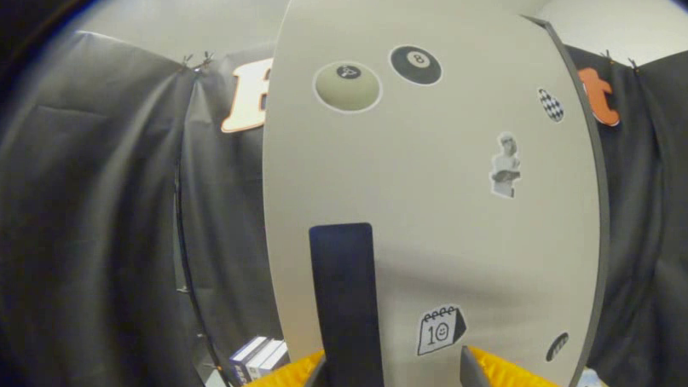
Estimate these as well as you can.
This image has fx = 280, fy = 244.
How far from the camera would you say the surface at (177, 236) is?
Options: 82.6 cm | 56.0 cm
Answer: 82.6 cm
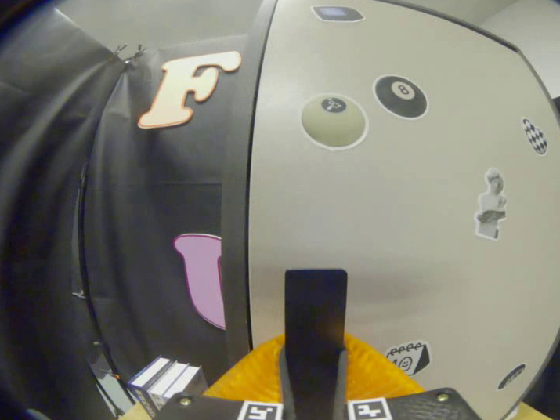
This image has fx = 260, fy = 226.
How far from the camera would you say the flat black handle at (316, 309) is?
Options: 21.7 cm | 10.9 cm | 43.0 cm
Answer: 10.9 cm
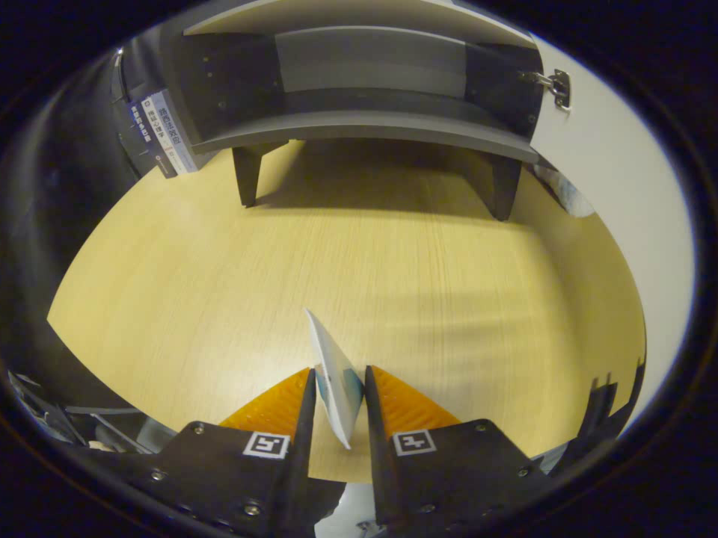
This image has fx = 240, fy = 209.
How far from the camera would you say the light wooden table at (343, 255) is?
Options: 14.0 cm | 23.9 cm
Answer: 23.9 cm
